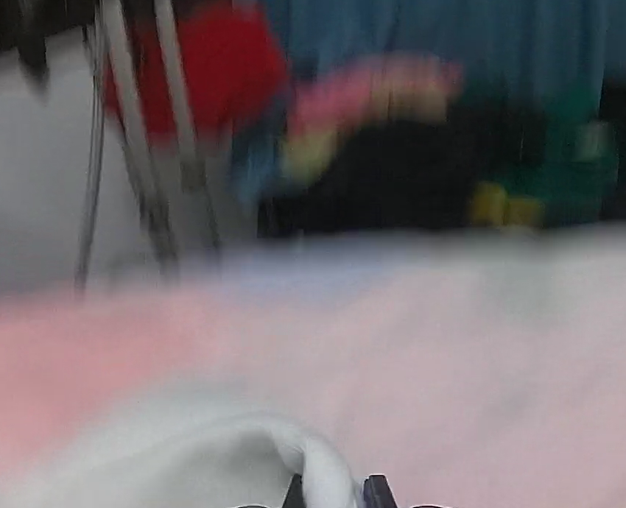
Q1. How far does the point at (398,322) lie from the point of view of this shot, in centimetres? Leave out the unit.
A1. 38.2

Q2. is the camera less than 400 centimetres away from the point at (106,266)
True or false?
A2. True

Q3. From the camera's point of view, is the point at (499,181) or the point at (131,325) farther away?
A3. point at (499,181)

